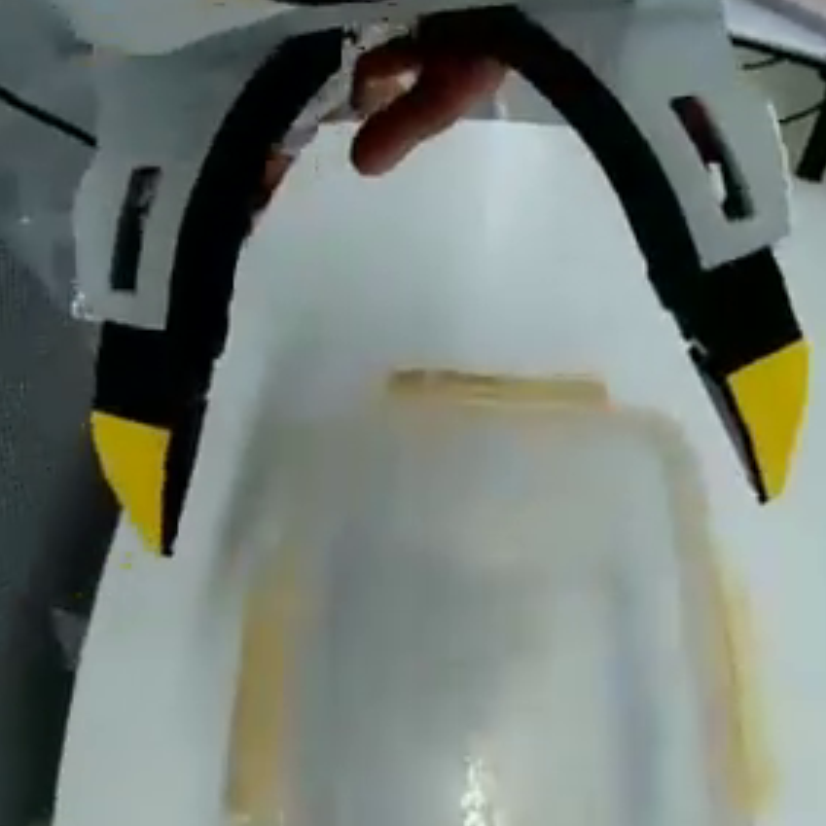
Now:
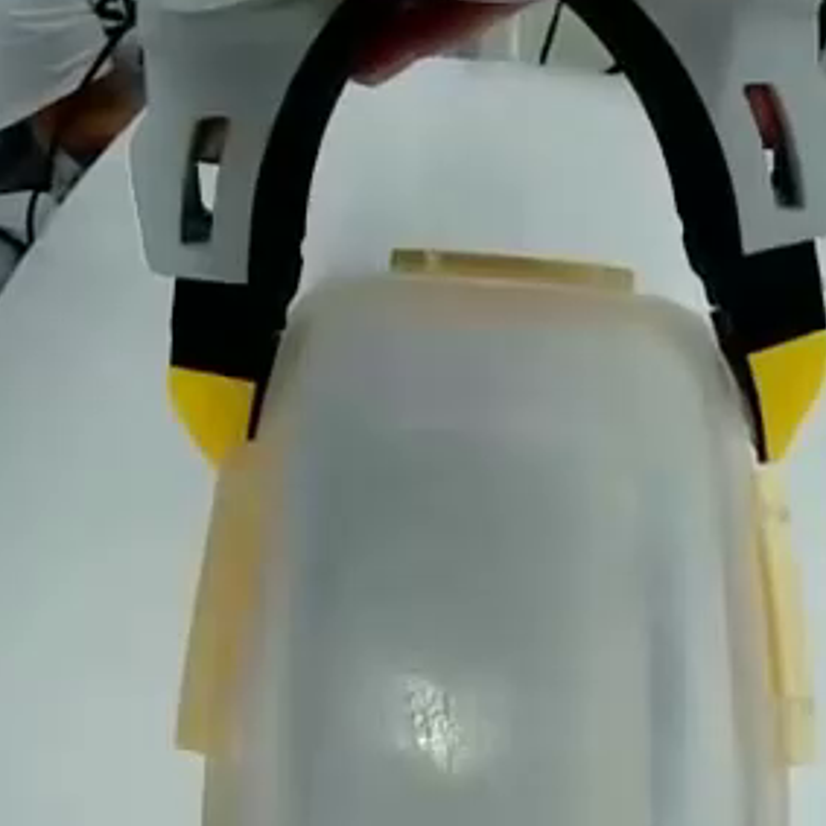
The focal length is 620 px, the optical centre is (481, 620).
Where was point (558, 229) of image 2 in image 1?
hidden
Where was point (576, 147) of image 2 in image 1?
hidden
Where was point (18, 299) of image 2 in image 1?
[260, 268]
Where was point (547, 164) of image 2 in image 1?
hidden
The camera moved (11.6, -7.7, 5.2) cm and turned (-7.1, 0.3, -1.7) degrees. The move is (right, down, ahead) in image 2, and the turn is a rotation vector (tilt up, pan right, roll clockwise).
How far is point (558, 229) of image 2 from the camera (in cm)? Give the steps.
In image 1: hidden, so can't triangulate
Estimated depth ~ 24.4 cm
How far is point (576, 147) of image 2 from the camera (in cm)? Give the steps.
In image 1: hidden, so can't triangulate
Estimated depth ~ 27.1 cm
